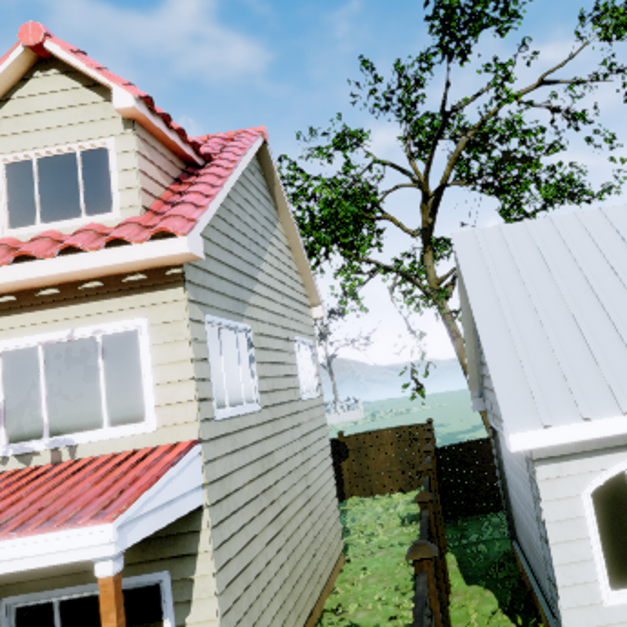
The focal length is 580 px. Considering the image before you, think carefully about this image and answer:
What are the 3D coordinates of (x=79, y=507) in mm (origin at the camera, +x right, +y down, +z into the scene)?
(-2054, 1745, 5880)

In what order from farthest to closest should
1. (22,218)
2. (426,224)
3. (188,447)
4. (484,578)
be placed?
(426,224) → (484,578) → (22,218) → (188,447)

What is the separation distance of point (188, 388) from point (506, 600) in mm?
7075

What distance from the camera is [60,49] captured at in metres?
8.05

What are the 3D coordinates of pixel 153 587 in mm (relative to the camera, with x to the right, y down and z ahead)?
(-1781, 3186, 7464)

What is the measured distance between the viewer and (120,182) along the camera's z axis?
800cm

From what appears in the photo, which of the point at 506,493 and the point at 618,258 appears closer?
the point at 618,258

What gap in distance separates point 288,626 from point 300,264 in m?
7.83

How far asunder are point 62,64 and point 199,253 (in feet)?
11.0

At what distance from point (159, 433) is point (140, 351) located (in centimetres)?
103

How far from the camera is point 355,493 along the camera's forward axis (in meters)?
22.4

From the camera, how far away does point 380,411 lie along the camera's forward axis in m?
79.8

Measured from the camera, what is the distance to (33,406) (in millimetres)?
7996

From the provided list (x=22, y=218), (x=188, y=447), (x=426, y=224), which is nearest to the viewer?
(x=188, y=447)

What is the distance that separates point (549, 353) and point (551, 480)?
1.63 meters

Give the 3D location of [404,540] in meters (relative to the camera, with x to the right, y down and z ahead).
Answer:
(2.48, 5.94, 15.45)

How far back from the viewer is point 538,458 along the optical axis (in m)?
6.97

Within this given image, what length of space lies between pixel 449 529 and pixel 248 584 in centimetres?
887

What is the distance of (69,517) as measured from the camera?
18.8 ft

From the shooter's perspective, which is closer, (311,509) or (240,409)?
(240,409)

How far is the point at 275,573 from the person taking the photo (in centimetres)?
944

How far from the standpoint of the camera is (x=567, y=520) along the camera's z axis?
6.84 metres

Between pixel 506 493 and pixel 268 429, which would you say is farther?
pixel 506 493
